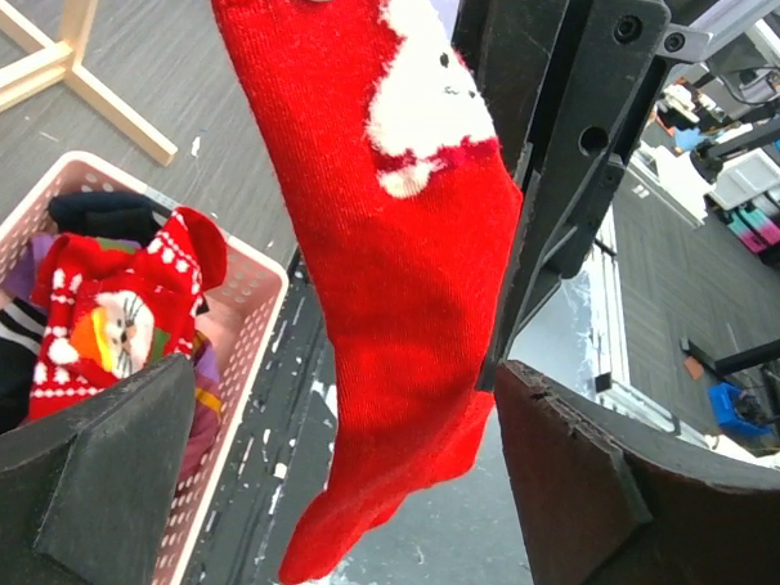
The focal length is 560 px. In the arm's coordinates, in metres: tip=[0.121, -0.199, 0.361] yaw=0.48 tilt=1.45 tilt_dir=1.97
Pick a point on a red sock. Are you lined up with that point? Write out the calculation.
Red sock: at (402, 196)
Going straight down, the gripper lands at: (341, 359)
Error right in the image ≈ -0.011 m (measured in the arm's xy plane; from this camera angle, the point appears right of the landing spot)
Error up in the image ≈ 0.020 m
Image right, in the arm's axes = (cos(yaw), sin(yaw)) = (cos(0.48), sin(0.48)) = (0.887, 0.462)
Image up, in the arm's axes = (-sin(yaw), cos(yaw)) = (-0.462, 0.887)
Move = error right × image right + error up × image up = -0.011 × (0.887, 0.462) + 0.020 × (-0.462, 0.887) = (-0.019, 0.013) m
Goal = tip + move = (0.121, -0.199) + (-0.019, 0.013) = (0.102, -0.186) m
Length of the move = √((-0.019)² + 0.013²) = 0.023 m
Lined up (within 0.02 m)? 0.023 ≥ 0.02, so no
